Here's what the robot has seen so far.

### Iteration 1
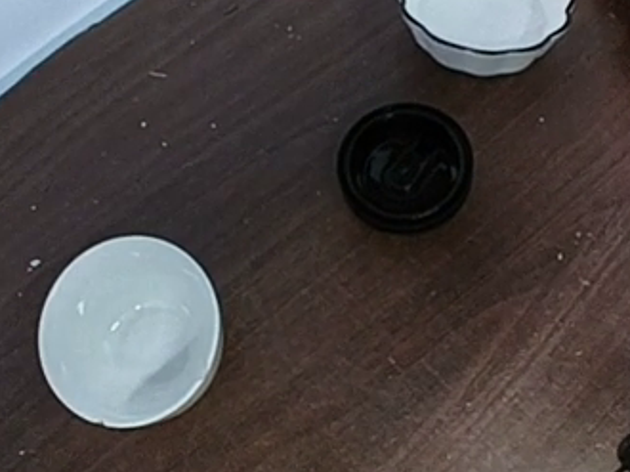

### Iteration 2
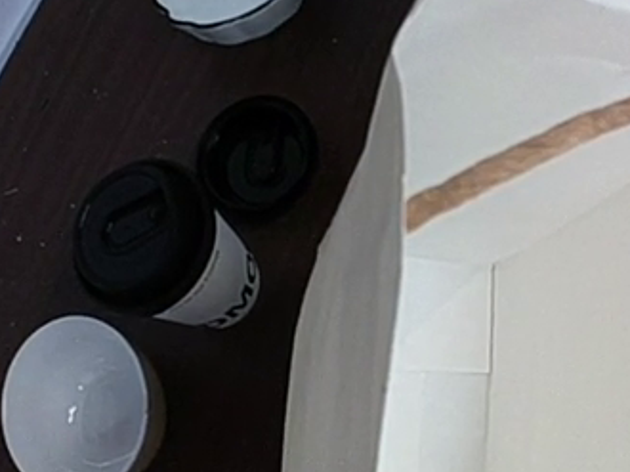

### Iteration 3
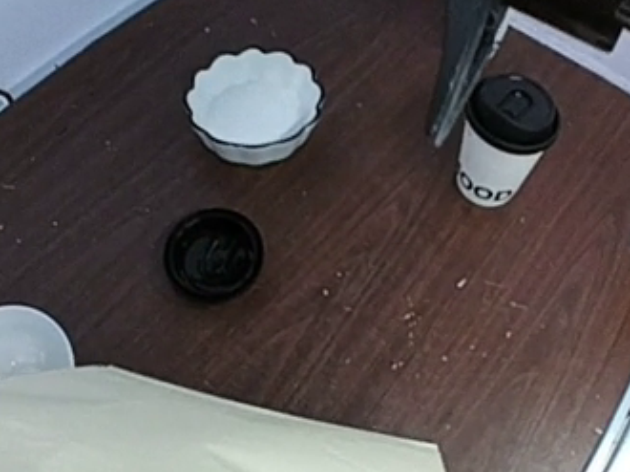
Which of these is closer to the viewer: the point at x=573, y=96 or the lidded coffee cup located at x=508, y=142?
The closer one is the lidded coffee cup located at x=508, y=142.
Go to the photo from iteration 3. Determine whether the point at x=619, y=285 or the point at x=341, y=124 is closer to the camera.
Pretty sure it's the point at x=619, y=285.
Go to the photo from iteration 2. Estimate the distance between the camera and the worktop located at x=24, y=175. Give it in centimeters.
Roughly 53.1 cm from the viewpoint.
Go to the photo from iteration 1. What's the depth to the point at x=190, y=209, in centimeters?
Its depth is about 46.2 cm.
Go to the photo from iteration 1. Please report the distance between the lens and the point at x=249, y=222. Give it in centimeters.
The depth is 45.2 cm.
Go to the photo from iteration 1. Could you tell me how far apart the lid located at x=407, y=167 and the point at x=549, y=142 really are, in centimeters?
I'd say 11.0 cm.
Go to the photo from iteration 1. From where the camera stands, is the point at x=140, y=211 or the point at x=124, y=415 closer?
The point at x=124, y=415 is closest.
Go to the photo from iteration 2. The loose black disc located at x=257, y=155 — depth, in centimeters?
It's 45.4 cm away.
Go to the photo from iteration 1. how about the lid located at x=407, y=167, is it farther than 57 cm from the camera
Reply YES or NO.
NO.
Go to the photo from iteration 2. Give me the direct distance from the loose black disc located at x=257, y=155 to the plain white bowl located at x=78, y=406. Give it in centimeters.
Around 21.7 cm.
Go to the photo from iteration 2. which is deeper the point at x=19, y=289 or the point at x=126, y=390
The point at x=19, y=289 sits farther back.
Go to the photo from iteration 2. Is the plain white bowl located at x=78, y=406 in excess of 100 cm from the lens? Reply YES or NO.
NO.
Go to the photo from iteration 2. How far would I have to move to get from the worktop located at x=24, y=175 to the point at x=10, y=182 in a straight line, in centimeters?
That's roughly 1.6 cm.
